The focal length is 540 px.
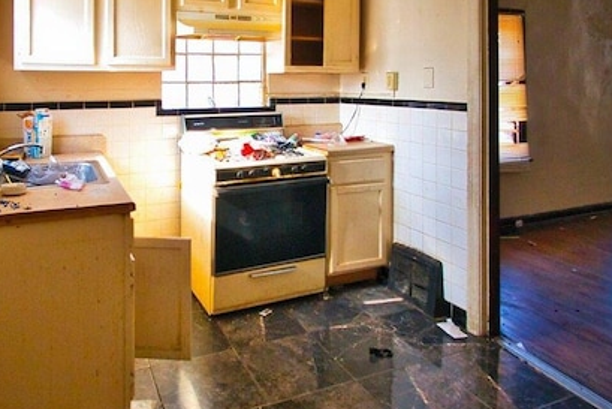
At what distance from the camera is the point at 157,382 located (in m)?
2.50

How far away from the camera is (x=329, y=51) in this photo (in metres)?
3.69

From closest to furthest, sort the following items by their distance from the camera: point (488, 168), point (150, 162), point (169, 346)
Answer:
point (169, 346)
point (488, 168)
point (150, 162)

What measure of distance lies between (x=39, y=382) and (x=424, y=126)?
8.02 ft

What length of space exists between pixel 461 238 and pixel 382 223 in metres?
0.67

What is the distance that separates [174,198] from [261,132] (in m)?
0.77

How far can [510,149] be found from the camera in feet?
16.6

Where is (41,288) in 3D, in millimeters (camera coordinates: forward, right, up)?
(1847, -913, -287)

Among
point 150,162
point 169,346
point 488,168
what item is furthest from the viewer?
point 150,162

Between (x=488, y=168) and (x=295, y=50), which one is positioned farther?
(x=295, y=50)

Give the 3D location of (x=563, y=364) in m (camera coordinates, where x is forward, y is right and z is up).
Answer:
(2.74, 1.24, -0.77)

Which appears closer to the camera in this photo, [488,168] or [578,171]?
[488,168]

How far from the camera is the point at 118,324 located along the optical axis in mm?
1987

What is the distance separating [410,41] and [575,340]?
193cm

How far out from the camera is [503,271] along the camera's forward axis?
4048 mm

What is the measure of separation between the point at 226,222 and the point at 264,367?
2.78ft

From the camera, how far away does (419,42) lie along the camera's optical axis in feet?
10.8

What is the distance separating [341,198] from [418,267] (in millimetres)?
632

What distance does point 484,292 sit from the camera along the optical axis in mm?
3017

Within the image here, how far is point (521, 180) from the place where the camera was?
5.21 meters

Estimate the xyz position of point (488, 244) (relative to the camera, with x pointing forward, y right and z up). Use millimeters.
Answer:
(2998, 980, -213)

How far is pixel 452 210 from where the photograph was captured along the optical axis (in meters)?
3.16

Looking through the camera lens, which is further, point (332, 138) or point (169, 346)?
point (332, 138)
